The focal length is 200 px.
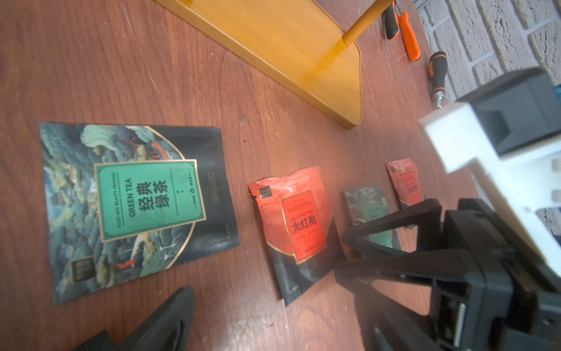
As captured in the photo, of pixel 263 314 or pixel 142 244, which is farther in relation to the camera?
pixel 263 314

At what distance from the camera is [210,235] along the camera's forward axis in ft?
0.412

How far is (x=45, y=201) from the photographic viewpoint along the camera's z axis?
93mm

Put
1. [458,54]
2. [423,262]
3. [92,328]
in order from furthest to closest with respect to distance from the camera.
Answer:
[458,54], [423,262], [92,328]

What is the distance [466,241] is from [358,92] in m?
0.197

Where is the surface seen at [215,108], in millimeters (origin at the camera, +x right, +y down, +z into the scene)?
(-47, -52, 151)

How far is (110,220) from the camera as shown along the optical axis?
10.1 centimetres

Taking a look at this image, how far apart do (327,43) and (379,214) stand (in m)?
0.201

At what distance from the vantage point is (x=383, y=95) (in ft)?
1.031

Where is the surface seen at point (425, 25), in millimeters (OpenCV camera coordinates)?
(448, -437, 588)

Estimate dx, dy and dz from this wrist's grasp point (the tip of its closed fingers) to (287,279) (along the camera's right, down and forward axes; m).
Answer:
(0.008, 0.020, 0.055)

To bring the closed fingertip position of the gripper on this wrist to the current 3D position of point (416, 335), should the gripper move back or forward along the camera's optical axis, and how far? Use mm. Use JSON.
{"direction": "back", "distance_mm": 34}

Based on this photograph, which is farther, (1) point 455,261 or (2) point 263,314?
(2) point 263,314

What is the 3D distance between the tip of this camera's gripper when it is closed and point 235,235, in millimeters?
51

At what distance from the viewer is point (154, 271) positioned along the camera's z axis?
0.107 meters

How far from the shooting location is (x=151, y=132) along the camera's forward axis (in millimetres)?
121

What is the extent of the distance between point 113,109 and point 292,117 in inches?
5.43

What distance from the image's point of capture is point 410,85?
1.282 ft

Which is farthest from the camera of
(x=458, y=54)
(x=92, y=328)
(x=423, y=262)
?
(x=458, y=54)

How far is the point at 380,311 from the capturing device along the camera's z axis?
7.3 cm

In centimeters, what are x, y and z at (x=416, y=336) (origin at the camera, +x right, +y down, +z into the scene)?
(4.4, 4.5, 6.1)

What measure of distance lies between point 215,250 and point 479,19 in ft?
2.590

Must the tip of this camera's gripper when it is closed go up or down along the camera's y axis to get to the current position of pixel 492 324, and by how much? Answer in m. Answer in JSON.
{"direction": "down", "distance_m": 0.021}

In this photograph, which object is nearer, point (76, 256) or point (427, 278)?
point (76, 256)

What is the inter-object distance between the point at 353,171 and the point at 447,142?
0.389 ft

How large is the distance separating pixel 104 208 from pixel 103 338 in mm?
57

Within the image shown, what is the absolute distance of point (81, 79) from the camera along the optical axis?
0.365ft
